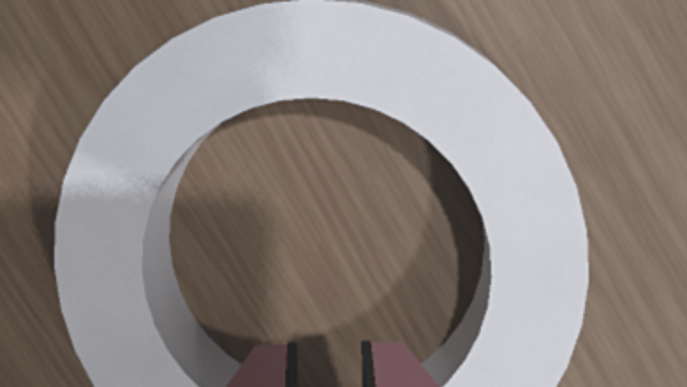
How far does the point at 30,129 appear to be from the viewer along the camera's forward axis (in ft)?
0.758

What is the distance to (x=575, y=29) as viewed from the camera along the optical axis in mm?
217

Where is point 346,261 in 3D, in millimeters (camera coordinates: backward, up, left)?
(-232, -16, -1)

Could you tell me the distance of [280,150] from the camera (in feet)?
0.746

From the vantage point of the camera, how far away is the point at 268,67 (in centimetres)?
19.9

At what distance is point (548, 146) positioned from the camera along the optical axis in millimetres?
199

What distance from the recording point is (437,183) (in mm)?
226

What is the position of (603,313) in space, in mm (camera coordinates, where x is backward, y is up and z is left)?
(-230, -28, -61)

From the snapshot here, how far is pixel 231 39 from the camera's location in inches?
7.83

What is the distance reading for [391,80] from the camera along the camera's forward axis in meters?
0.198

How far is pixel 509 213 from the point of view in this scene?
0.202 m
